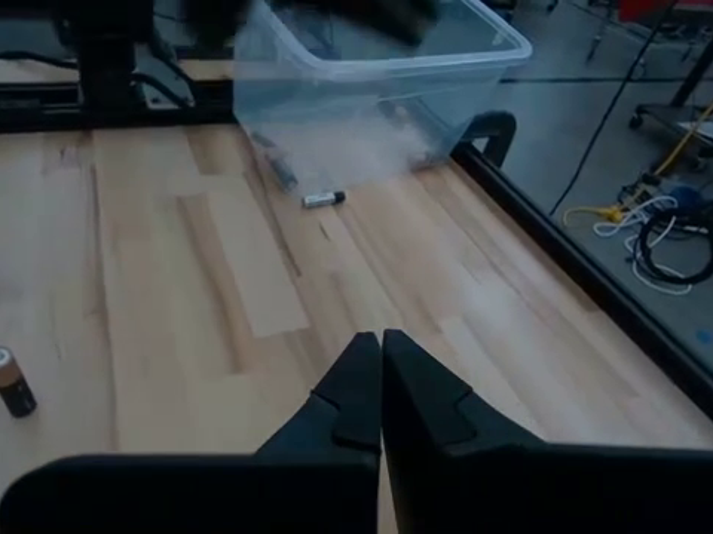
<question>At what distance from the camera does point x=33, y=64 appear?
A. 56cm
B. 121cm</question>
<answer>A.</answer>
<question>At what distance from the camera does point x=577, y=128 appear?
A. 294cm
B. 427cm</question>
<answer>A.</answer>
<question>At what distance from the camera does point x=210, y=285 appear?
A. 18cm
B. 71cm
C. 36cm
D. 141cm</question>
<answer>C.</answer>
